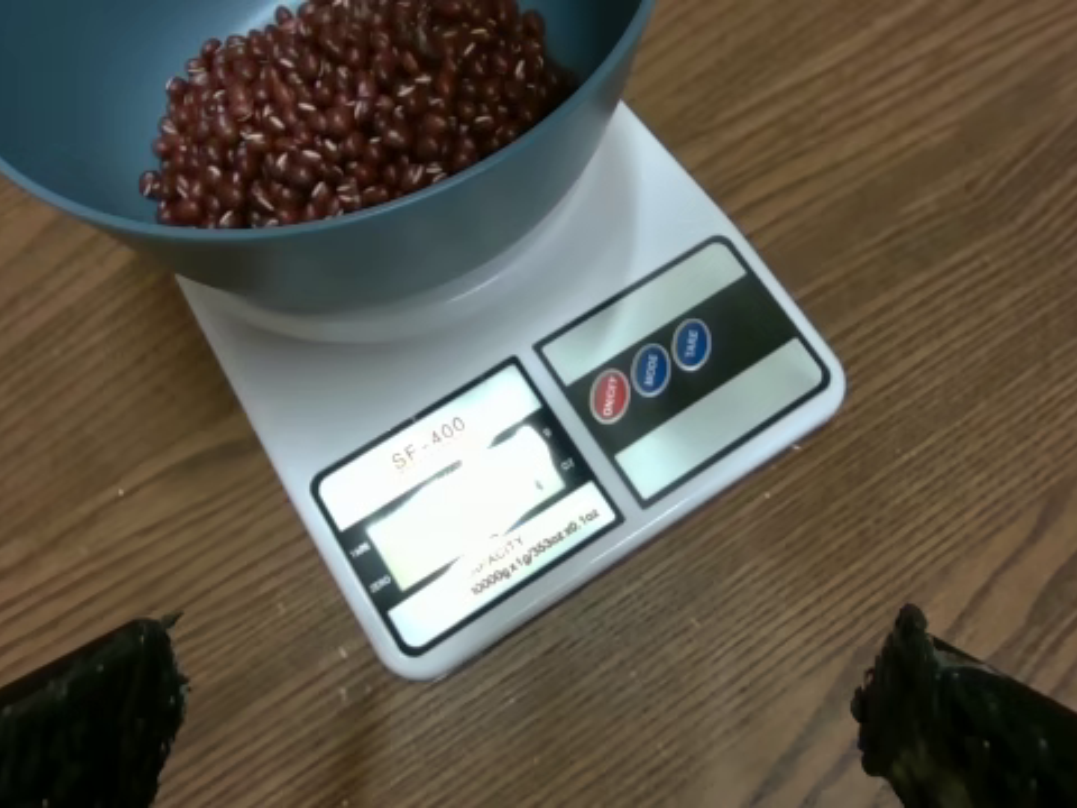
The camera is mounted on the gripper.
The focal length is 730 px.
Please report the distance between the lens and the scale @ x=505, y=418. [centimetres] 20.5
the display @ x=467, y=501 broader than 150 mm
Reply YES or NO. NO
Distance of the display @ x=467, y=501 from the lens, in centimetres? 19.8
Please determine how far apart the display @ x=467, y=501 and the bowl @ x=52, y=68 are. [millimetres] 156
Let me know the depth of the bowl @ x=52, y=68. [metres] 0.187
